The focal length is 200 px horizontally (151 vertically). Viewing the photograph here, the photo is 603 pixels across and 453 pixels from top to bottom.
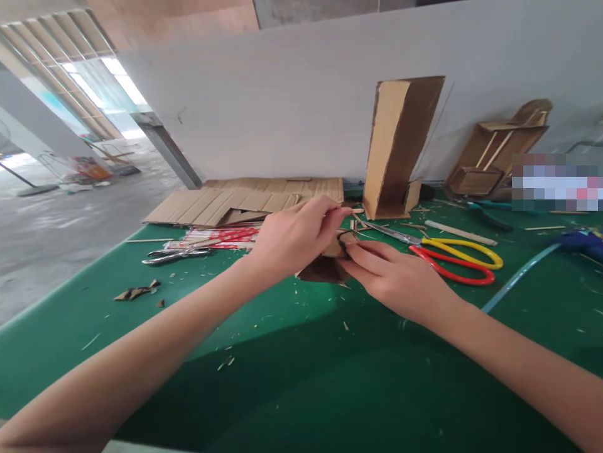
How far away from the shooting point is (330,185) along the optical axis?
1.729 ft

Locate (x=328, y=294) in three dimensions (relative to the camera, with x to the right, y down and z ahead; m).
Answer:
(0.041, 0.134, 0.292)

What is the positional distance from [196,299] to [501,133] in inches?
23.73

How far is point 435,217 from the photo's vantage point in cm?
41.1

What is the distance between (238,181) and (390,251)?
0.547 metres

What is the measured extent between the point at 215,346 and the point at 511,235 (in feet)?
1.748

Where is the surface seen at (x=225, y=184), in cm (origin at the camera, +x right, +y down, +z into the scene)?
(-22.2, -16.5, 60.7)

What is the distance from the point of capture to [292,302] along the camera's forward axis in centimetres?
28.9

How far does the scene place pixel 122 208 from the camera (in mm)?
2172

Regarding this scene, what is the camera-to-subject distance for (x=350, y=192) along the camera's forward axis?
0.529 m

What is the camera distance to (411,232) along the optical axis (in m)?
0.379

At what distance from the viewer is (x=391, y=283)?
17.9 cm

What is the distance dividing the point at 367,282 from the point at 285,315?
0.148 metres

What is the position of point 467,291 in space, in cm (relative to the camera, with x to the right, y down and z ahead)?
(23.8, 12.2, 26.1)

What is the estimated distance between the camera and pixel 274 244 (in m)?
0.188

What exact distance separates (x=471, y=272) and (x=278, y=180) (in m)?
0.523

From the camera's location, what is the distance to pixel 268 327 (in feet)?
0.861
